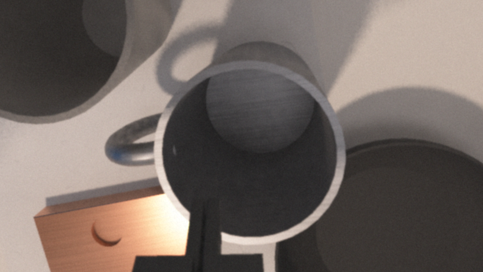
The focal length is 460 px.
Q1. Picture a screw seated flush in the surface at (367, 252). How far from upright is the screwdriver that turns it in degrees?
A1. 0 degrees

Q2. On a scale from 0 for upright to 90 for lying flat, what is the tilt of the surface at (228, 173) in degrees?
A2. 0 degrees

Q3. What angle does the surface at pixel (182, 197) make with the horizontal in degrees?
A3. 90 degrees

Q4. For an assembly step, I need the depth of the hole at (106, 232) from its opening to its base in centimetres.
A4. 0.4 centimetres

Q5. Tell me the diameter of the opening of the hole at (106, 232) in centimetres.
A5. 2.0 centimetres

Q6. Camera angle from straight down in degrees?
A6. 16 degrees

